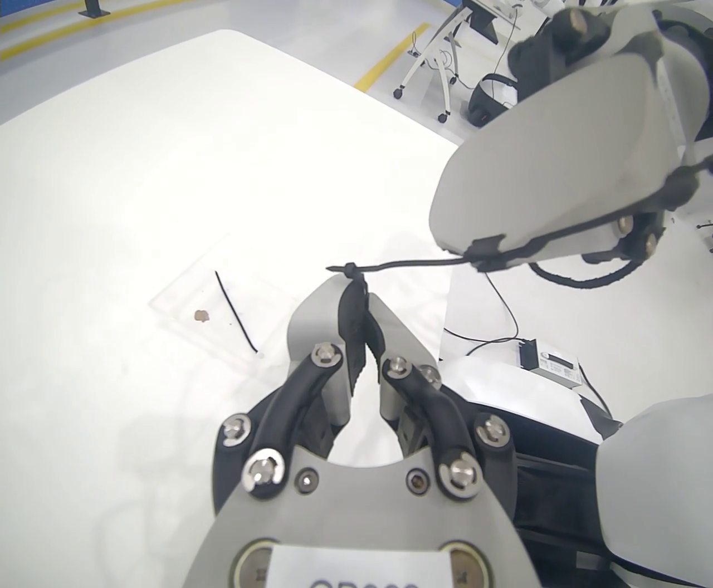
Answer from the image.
**Give the depth of point (100, 232) relative to the camera. Report lengths in centimeters. Leave out the unit.**
24.7

**Is point (601, 376) nearer than 290 cm to the camera or not? Answer yes or no.**
Yes.

**how about point (644, 296), is it farther than 400 cm from the camera
Answer yes or no.**
No.

**how far away is point (199, 374) from the camera in this shot
Report lengths in centimeters. Leave out the unit.**
22.1

